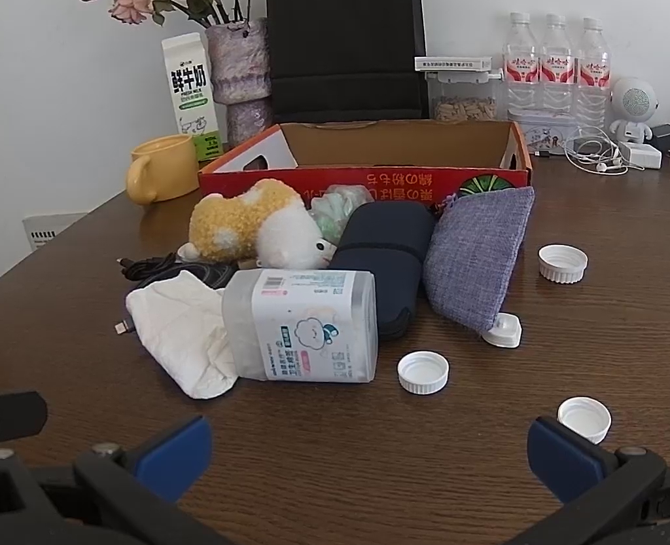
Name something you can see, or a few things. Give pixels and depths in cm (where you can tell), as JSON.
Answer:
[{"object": "crumpled white cloth", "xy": [181, 330], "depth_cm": 32.5}, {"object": "red cardboard box", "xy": [371, 176], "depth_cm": 44.0}, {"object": "white cap", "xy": [585, 418], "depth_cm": 22.8}, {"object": "dark blue case", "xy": [384, 251], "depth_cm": 35.4}, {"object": "clear plastic jar", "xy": [305, 323]}, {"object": "purple fabric pouch", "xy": [476, 258], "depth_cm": 31.5}]

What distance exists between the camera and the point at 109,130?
106.4 centimetres

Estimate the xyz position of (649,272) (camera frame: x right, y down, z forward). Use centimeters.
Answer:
(27.5, -0.4, 36.4)

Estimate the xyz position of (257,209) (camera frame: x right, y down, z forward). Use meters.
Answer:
(-0.066, -0.053, 0.408)

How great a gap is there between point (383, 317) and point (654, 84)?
750 millimetres

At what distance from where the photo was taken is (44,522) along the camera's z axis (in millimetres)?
56

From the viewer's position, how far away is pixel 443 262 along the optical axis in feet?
1.136

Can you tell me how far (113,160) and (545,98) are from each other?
974 millimetres

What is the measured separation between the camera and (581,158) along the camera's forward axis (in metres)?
0.647

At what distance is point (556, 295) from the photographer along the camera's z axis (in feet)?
1.147

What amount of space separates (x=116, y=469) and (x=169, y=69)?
82.1 cm

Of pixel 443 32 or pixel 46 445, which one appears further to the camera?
pixel 443 32

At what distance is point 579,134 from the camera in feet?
2.367

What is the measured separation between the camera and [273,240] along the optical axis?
383mm

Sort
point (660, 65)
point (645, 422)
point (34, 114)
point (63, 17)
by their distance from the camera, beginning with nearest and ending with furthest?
point (645, 422)
point (660, 65)
point (63, 17)
point (34, 114)

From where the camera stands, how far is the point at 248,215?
408 mm

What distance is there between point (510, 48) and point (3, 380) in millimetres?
837

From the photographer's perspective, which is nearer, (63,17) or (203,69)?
(203,69)
